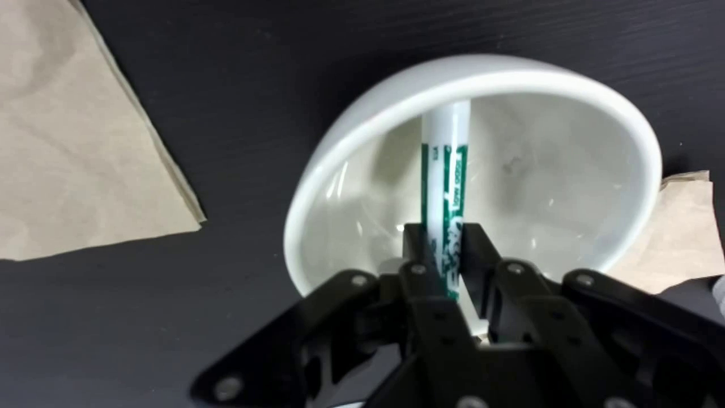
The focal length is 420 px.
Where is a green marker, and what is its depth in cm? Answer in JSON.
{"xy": [446, 187], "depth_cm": 14.5}
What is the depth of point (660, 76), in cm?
17.9
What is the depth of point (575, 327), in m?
0.093
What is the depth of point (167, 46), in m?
0.146
